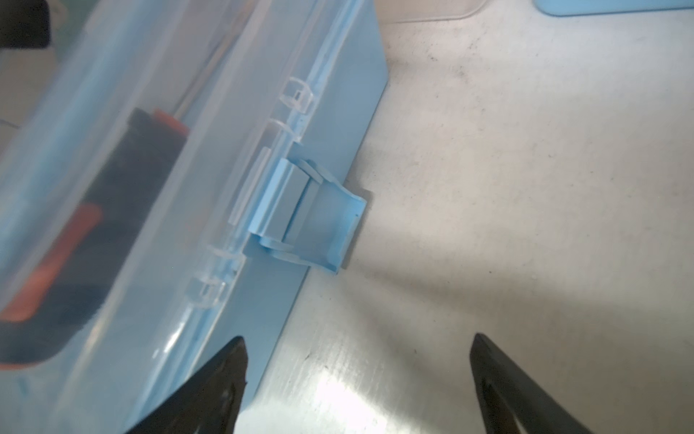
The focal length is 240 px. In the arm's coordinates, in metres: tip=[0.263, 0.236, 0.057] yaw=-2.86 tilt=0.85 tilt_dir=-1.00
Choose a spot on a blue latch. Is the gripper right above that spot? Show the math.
Blue latch: at (307, 217)
Where the gripper would land: (377, 338)
Offset right in the image: about -0.026 m
Offset up in the image: about 0.058 m
Image right, in the arm's axes = (cos(yaw), sin(yaw)) = (cos(-2.86), sin(-2.86)) = (-0.961, -0.278)
Image up, in the arm's axes = (-sin(yaw), cos(yaw)) = (0.278, -0.961)
Move = offset right * image right + offset up * image up = -0.026 * (-0.961, -0.278) + 0.058 * (0.278, -0.961) = (0.041, -0.049) m
New position = tip + move = (0.263, 0.236) + (0.041, -0.049) = (0.304, 0.187) m
Distance to move = sqrt(0.041^2 + (-0.049)^2) = 0.064 m
Lined up (within 0.02 m)? 0.064 >= 0.02, so no
